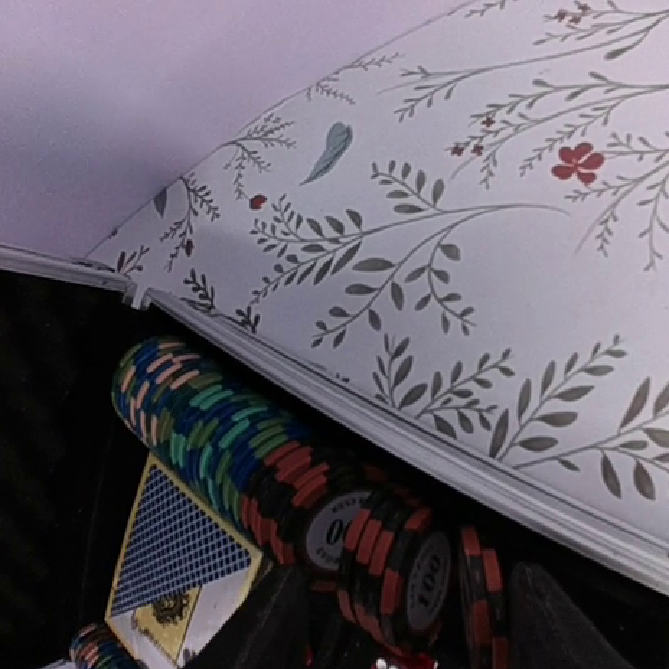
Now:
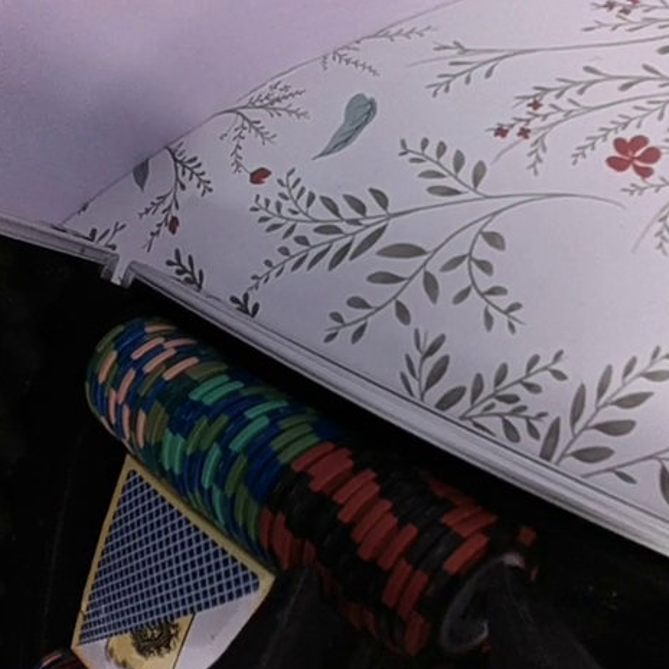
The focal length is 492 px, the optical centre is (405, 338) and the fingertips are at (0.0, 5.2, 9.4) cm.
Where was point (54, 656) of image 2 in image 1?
[89, 628]
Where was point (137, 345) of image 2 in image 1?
[151, 360]
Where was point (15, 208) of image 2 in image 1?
[51, 241]
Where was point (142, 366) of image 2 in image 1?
[154, 378]
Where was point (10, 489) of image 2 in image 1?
[52, 483]
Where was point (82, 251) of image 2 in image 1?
[105, 283]
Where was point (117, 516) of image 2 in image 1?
[142, 504]
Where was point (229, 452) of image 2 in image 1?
[218, 448]
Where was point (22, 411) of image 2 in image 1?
[60, 417]
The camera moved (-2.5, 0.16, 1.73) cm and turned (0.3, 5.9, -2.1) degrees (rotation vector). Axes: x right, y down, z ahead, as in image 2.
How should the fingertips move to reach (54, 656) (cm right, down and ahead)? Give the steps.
In image 1: (89, 628)
Lens distortion: too large to triangulate
Estimated depth ≈ 12.7 cm
Right of the camera ≈ -13.4 cm
Down from the camera ≈ 12.2 cm
Offset = (right, down, depth) - fingertips = (-13.4, 12.2, 12.7) - (0.0, 5.2, 9.4) = (-13.4, 7.0, 3.3) cm
Would the fingertips close on that exact spot? no
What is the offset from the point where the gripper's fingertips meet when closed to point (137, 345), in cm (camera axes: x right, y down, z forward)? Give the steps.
In image 1: (151, 360)
Lens distortion: large, but it mostly cancels out here
Without the rotation = (151, 360) rotated by (-0.3, -5.9, 2.1) degrees = (82, 353)
Parallax in x = 82 - 137 = -55 px
Pixels from centre = 82 - 405 = -323 px
Depth = (focal length · move right - pixels from centre · move ahead) / parallax = (492 · (-2.5) - (-323) · 1.73) / (-55) = (-1230 - (-558.79)) / (-55) = -671.21 / (-55) = 12.2 cm
Right of the camera ≈ -7.4 cm
Down from the camera ≈ 0.2 cm
Offset = (right, down, depth) - fingertips = (-7.4, 0.2, 12.2) - (0.0, 5.2, 9.4) = (-7.4, -5.0, 2.8) cm
Would the fingertips close on that exact spot? no
